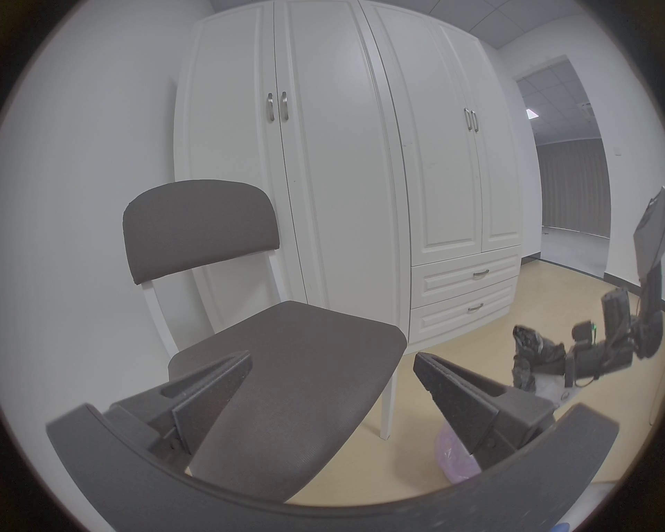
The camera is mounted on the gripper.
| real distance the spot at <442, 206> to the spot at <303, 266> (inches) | 22.4 |
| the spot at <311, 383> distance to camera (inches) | 8.9 |
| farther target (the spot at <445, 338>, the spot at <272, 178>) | spot at <445, 338> |
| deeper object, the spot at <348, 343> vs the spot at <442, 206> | spot at <442, 206> |
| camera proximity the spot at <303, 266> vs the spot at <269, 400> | spot at <269, 400> |
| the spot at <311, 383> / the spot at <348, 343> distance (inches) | 4.0 |
